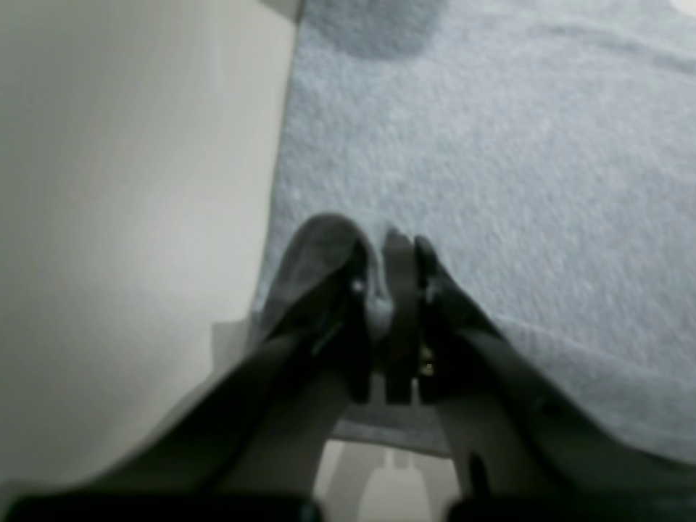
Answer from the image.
The distance between the lens and the spot at pixel (688, 125) is 11 inches.
The image puts the spot at pixel (630, 338) at a depth of 8 inches.
In the real scene, the spot at pixel (396, 33) and the spot at pixel (630, 338) are separated by 9 inches, point to point.
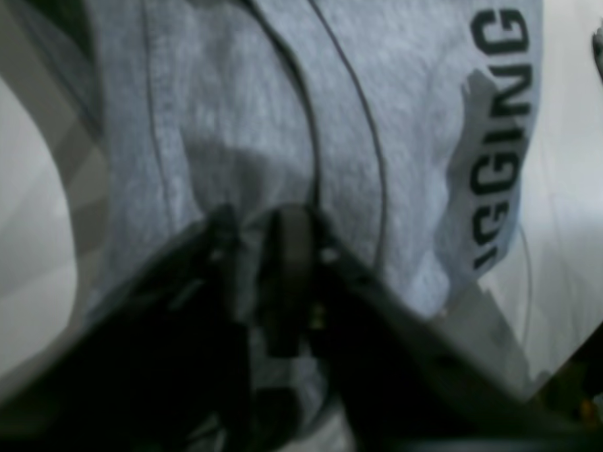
The distance between the lens and the spot at pixel (12, 316) is 3 inches.
The image puts the spot at pixel (21, 180) at a depth of 4 inches.
In the real scene, the spot at pixel (10, 68) and the spot at pixel (20, 351) are separated by 3 inches, point to point.
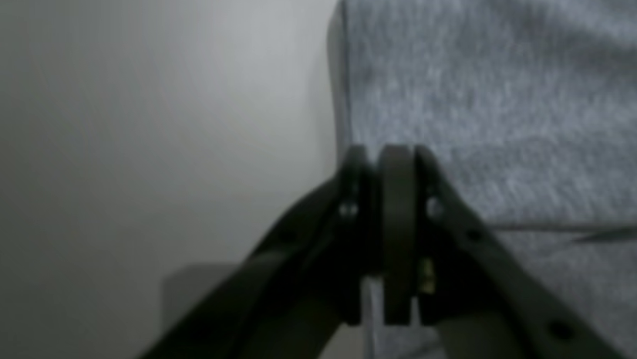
The distance between the lens and the spot at pixel (580, 150) is 6 inches.
The image puts the spot at pixel (615, 68) at a depth of 6 inches.
In the real scene, the spot at pixel (580, 150) and the spot at pixel (604, 92) are separated by 1 inch, point to point.
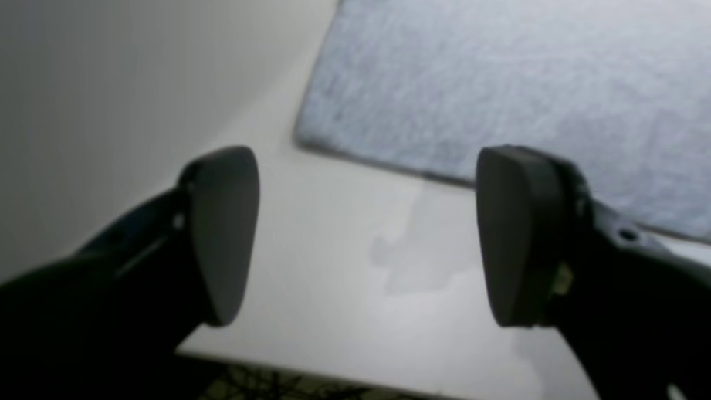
The distance between the lens and the spot at pixel (392, 201) is 10 inches.
The image puts the spot at pixel (231, 84) at a depth of 11 inches.
In the real scene, the spot at pixel (392, 201) and the spot at pixel (433, 35) are separated by 6 inches, point to point.
